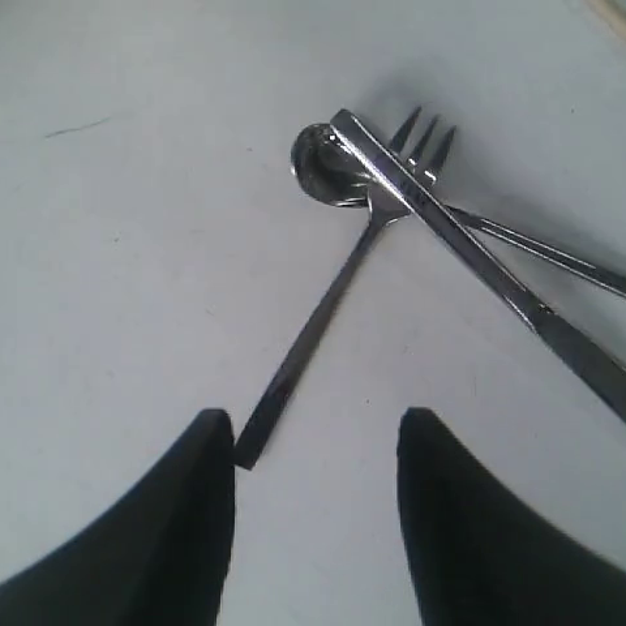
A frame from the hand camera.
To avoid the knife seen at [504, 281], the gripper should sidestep left.
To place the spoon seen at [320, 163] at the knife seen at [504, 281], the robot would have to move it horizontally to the right in the image.
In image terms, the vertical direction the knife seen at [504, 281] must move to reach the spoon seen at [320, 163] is up.
